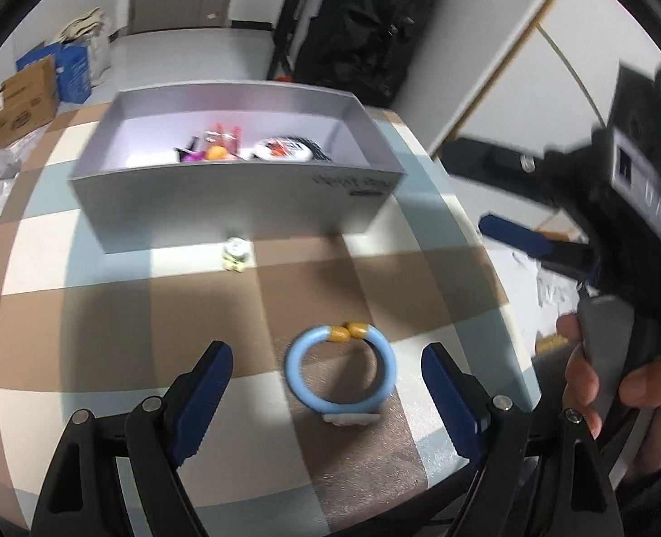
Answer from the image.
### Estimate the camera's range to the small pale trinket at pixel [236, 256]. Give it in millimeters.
150 millimetres.

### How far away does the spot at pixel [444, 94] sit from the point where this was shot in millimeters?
361 millimetres.

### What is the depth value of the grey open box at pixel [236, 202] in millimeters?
133 millimetres.

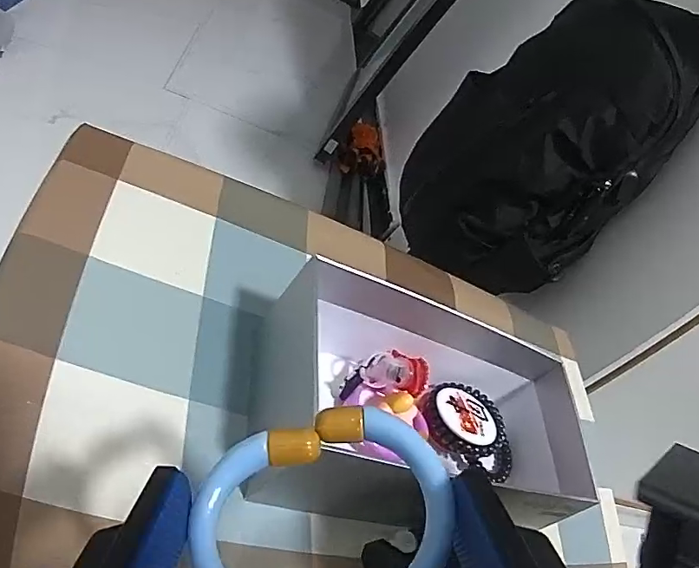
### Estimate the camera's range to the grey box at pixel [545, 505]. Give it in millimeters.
240 millimetres.

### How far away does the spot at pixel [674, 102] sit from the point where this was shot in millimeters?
444 millimetres.

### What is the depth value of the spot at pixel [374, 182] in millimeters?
1200 millimetres.

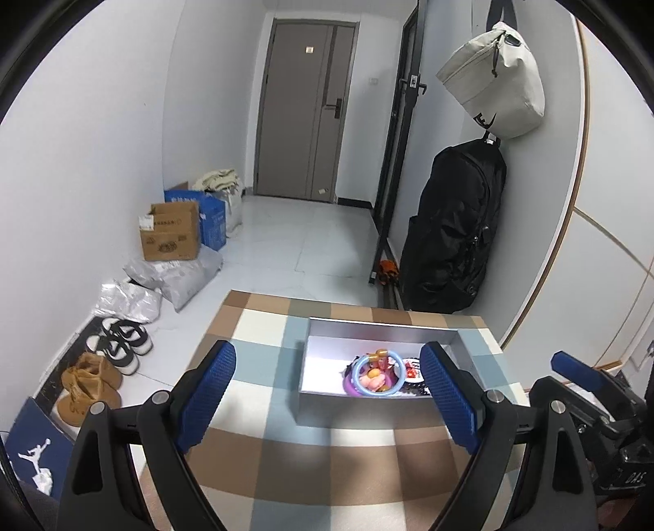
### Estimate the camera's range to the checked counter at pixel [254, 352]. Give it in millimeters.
283 millimetres.

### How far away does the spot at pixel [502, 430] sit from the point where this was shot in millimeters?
49 millimetres.

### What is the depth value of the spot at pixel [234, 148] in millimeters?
1870 millimetres.

